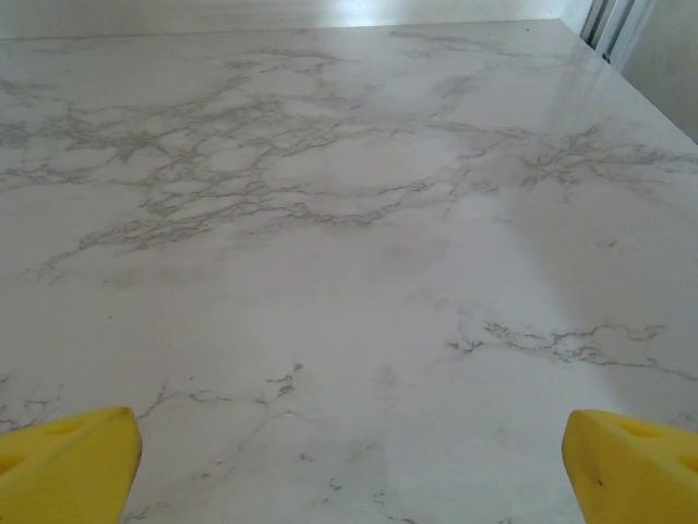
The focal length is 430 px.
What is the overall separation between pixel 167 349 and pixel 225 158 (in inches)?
5.28

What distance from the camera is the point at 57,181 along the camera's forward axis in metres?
0.252

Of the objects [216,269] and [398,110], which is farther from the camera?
[398,110]

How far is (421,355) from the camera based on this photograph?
18.0 centimetres

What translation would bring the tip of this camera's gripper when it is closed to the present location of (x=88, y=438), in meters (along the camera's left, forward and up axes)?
(0.048, -0.015, 0.004)

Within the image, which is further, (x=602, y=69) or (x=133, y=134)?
(x=602, y=69)

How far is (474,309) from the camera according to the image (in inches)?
7.69

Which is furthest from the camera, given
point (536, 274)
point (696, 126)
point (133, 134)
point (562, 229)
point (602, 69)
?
point (602, 69)

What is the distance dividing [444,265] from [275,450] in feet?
0.376

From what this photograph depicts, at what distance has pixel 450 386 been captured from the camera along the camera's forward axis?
0.171 meters

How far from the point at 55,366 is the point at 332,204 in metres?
0.150

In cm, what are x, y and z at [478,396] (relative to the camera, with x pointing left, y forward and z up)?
(-5.1, 16.8, -5.2)

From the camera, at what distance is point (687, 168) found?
0.264 meters

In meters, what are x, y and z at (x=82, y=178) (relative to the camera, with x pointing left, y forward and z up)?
(0.159, 0.254, 0.052)

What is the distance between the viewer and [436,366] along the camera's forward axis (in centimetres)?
17.7

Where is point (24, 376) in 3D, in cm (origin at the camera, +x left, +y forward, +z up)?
(13.2, 17.3, -4.5)

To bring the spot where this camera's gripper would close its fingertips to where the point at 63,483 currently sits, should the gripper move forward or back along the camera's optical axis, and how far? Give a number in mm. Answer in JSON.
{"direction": "back", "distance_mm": 22}

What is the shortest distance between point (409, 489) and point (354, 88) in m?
0.276

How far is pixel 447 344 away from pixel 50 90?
1.128ft

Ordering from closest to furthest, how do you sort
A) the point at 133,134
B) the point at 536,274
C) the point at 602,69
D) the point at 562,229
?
the point at 536,274, the point at 562,229, the point at 133,134, the point at 602,69

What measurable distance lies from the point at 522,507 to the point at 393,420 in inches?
2.01

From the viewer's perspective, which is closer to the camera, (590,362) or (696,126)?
(590,362)

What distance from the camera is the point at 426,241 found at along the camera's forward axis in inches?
8.74

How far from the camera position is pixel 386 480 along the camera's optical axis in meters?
0.148

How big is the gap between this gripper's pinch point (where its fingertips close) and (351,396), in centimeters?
7.6

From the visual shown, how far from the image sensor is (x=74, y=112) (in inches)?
11.86

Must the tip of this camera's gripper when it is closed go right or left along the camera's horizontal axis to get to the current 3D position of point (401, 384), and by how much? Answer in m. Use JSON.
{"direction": "right", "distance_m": 0.021}
